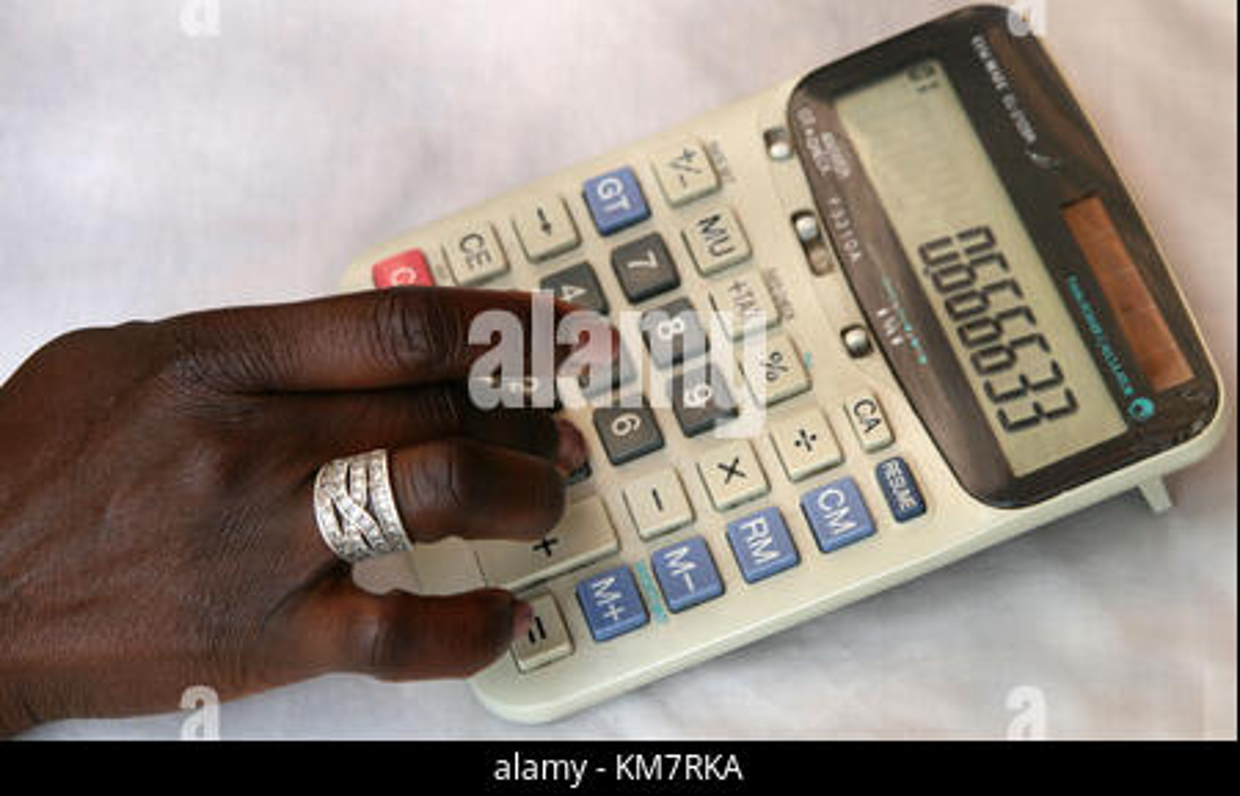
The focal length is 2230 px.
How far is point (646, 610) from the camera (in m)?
0.45
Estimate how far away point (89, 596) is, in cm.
43.4
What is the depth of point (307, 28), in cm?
53.6
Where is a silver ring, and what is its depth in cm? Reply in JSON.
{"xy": [359, 508], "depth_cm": 41.5}
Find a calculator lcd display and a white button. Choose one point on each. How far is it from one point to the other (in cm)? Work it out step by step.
Calculator lcd display: at (979, 271), depth ~ 45.9 cm
White button: at (552, 549), depth ~ 45.1 cm
Offset across the image ~ 10.5 cm
Depth offset = 45.9 - 45.1 = 0.8 cm
Total distance = sqrt(offset across the image**2 + depth offset**2) = sqrt(10.5**2 + 0.8**2) = 10.5 cm
